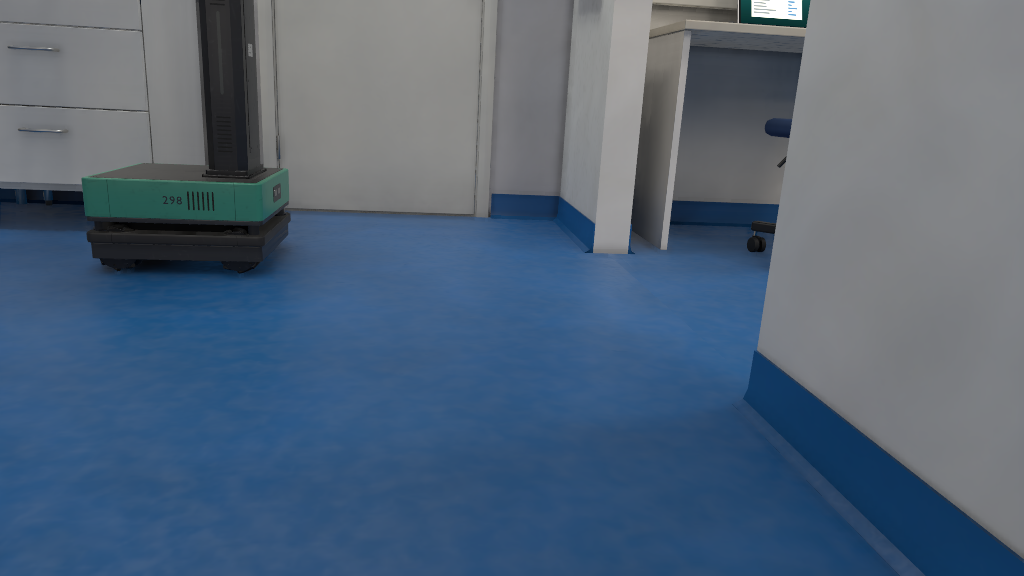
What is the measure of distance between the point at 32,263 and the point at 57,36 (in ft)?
2.379

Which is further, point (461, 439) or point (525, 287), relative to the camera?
point (525, 287)

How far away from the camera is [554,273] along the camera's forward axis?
206.7 centimetres

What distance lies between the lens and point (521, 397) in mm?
1202

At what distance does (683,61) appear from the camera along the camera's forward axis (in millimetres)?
2317

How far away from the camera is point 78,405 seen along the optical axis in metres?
1.084

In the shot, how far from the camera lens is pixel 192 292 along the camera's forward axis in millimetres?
1690

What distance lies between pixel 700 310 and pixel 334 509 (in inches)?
45.98

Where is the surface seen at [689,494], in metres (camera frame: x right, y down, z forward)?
(0.234, 0.272, 0.930)

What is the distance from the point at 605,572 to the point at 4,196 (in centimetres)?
290.1

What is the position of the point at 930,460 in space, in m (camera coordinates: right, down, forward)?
(0.466, 0.192, 0.786)

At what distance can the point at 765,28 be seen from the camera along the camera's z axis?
7.513 ft

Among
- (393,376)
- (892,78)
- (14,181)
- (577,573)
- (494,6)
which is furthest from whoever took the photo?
(494,6)

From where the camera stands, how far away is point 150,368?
1237 millimetres

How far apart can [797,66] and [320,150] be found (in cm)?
199.2

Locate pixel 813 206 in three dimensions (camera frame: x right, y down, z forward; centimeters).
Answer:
(44.2, -11.9, 103.4)

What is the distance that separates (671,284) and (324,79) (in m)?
1.606

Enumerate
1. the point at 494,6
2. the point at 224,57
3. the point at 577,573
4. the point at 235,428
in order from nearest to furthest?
the point at 577,573, the point at 235,428, the point at 224,57, the point at 494,6

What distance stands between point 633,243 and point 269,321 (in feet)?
4.758

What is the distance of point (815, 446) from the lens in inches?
39.55

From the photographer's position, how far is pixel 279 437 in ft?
3.348

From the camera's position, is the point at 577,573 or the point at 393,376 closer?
the point at 577,573

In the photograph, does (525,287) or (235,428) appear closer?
(235,428)
